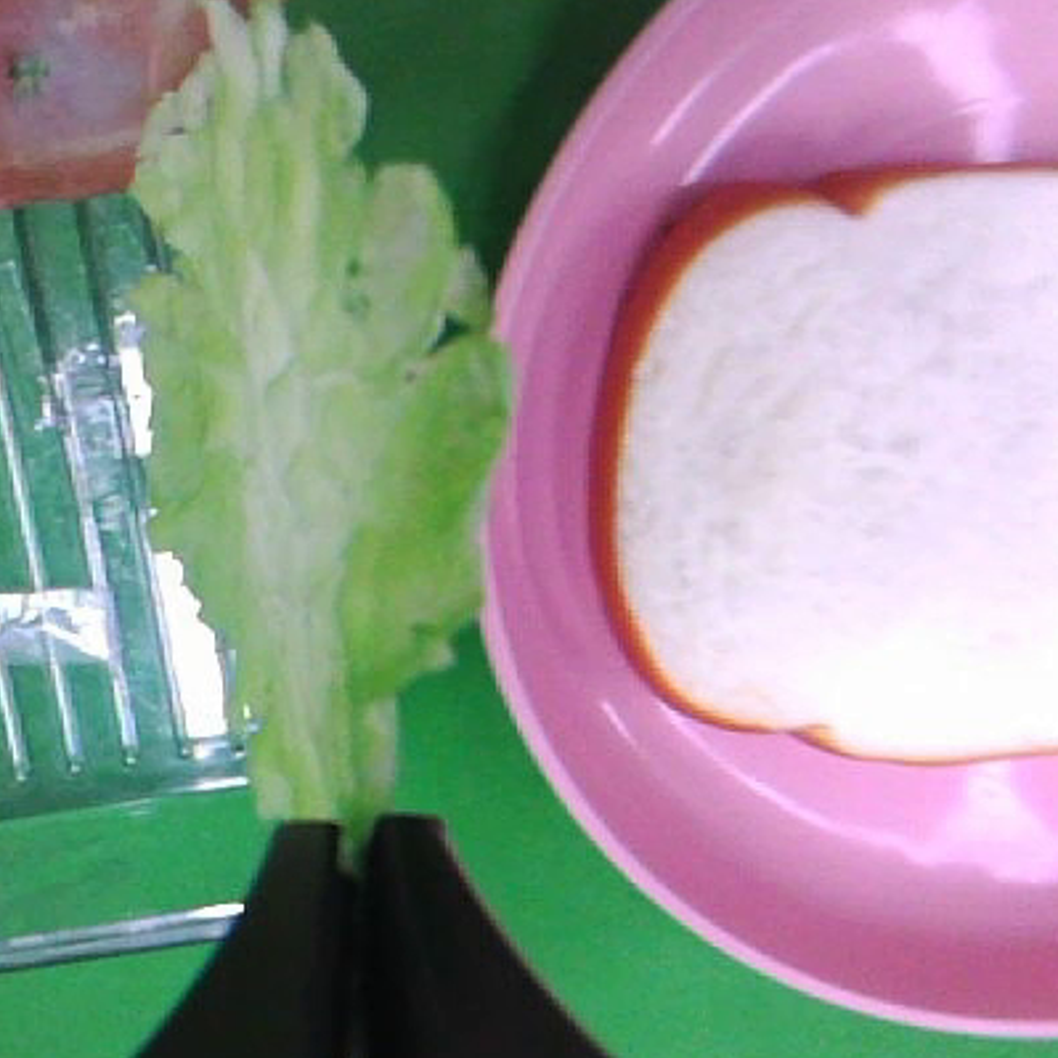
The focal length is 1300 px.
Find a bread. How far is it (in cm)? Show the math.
Location: (897, 494)
Endpoints: (897, 173), (897, 757)
Apparent span = 757 - 173 = 584 px
Real span ≈ 9.8 cm
Depth = focal length · real span / apparent span = 1300 · 9.8 / 584 = 21.8 cm
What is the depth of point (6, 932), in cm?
26.9
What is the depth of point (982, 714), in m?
0.23
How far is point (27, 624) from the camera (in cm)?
25.0
